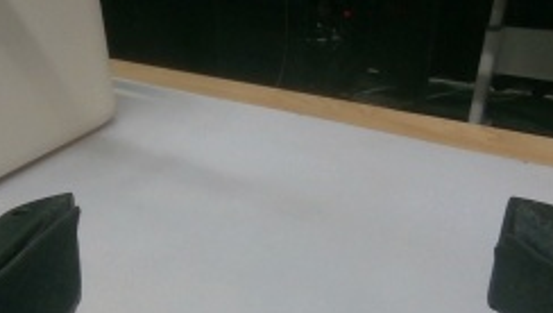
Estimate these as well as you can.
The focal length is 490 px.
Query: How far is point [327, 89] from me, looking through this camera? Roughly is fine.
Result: Roughly 212 centimetres from the viewpoint.
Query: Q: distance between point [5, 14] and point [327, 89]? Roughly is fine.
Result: Roughly 182 centimetres in a straight line.
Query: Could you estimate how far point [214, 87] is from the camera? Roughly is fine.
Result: It's roughly 61 centimetres from the lens.
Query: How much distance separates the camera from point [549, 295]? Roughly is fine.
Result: Around 7 centimetres.
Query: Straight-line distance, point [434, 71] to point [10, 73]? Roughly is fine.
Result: Around 187 centimetres, point to point.
